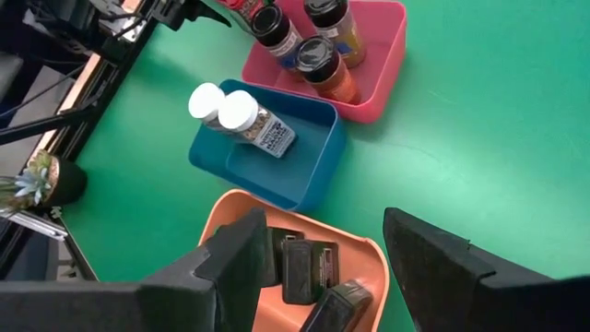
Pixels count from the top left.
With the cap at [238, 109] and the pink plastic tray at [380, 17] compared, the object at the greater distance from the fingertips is the pink plastic tray.
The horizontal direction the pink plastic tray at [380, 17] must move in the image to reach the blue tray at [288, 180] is left.
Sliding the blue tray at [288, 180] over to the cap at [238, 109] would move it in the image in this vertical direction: up.
